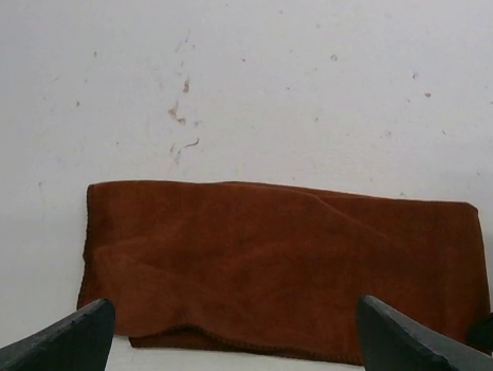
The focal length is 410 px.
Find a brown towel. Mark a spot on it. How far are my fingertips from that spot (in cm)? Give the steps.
Where the fingertips would meet: pixel (235, 304), depth ≈ 14.8 cm
Brown towel: pixel (217, 266), depth ≈ 34.8 cm
Ahead = object depth − fingertip depth = 34.8 − 14.8 = 20.0 cm
Right of the fingertips ≈ -2.7 cm
Down from the fingertips ≈ 0.2 cm
Distance = √(ahead² + right² + down²) = √(20.0² + (-2.7)² + 0.2²) = 20.2 cm
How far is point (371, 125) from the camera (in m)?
0.42
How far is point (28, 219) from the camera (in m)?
0.36
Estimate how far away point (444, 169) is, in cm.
40.9
